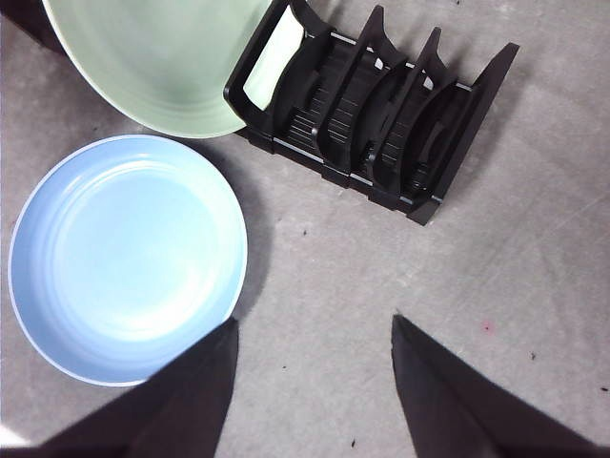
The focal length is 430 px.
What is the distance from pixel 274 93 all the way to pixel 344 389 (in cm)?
23.5

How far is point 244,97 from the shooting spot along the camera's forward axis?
318 millimetres

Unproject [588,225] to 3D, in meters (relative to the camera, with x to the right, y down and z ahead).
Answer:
(0.212, -0.002, 0.332)

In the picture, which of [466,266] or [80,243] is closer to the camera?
[466,266]

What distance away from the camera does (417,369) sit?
0.095 m

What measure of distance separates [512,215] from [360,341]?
0.155m

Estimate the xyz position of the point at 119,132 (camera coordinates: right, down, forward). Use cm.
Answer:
(-17.4, -8.6, 38.9)

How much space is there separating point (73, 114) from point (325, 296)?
0.284m

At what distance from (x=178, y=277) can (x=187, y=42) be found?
0.185 metres

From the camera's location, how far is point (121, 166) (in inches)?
14.64

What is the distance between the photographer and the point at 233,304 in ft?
1.109

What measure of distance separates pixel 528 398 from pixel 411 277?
0.394ft

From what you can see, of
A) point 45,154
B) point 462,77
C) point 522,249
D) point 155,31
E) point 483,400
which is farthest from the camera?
point 45,154

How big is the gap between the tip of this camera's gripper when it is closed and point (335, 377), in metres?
0.229

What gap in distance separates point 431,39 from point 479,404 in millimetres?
273

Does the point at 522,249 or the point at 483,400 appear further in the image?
the point at 522,249

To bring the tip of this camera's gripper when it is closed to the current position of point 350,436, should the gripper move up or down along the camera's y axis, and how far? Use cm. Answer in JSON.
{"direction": "down", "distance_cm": 12.8}

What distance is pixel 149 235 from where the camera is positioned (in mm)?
365

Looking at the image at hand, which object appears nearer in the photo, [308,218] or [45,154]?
[308,218]

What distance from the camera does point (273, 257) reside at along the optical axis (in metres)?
0.355

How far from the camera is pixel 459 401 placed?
0.077 meters

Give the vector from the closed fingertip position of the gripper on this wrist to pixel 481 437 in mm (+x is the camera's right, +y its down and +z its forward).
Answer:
(26, 4, -55)

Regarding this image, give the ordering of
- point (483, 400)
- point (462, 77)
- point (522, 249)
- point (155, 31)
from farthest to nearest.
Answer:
point (462, 77)
point (522, 249)
point (155, 31)
point (483, 400)

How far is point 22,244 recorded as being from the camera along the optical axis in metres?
0.352

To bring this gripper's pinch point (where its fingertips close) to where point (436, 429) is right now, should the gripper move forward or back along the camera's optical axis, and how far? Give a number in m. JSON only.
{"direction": "back", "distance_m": 0.035}

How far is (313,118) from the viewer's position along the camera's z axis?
355 mm

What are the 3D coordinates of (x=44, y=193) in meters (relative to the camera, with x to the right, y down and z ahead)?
(-0.221, -0.028, 0.356)
